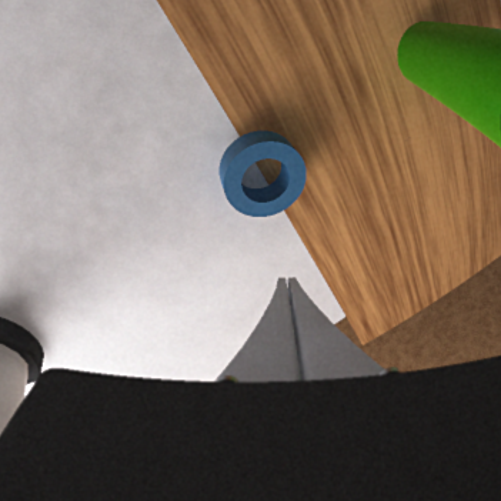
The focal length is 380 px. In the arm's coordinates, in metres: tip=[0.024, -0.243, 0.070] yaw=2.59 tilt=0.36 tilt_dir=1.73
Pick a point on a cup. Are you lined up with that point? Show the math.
Cup: pixel (486, 77)
Going straight down, the gripper lands at: (235, 165)
Error right in the picture ≈ 0.109 m
Error up in the picture ≈ 0.072 m
Picture right, in the arm's axes = (cos(yaw), sin(yaw)) = (cos(2.59), sin(2.59)) = (-0.852, 0.524)
Picture up, in the arm's axes = (-sin(yaw), cos(yaw)) = (-0.524, -0.852)
Move = error right × picture right + error up × picture up = 0.109 × (-0.852, 0.524) + 0.072 × (-0.524, -0.852) = (-0.131, -0.004) m
Goal = tip + move = (0.024, -0.243) + (-0.131, -0.004) = (-0.107, -0.247) m
Length of the move = √((-0.131)² + (-0.004)²) = 0.131 m
Lined up (within 0.02 m)? 0.131 ≥ 0.02, so no
